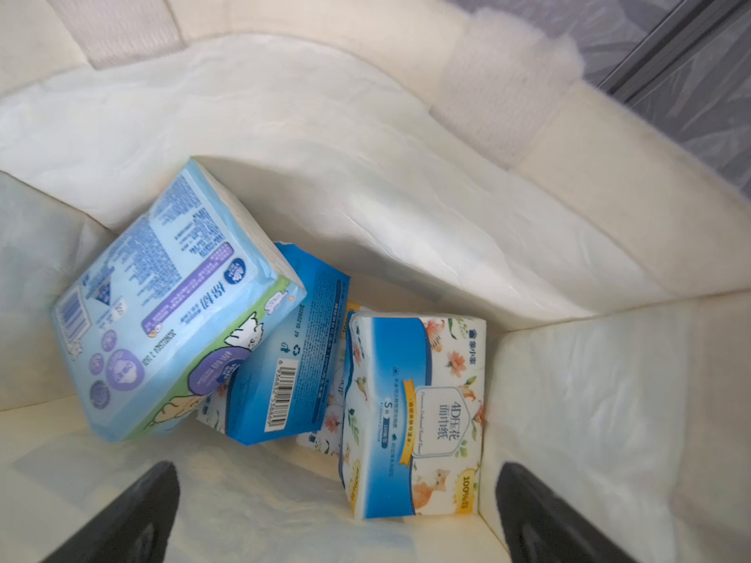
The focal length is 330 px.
(1) Would a right-to-left scan of this photo reach the darker blue pack near (x=283, y=360) before the floral pack near (x=413, y=415)?
Solution: No
(2) Suppose the darker blue pack near (x=283, y=360) is dragged straight away from the floral pack near (x=413, y=415). Which way does it move in the camera's view, left or right?
Solution: Left
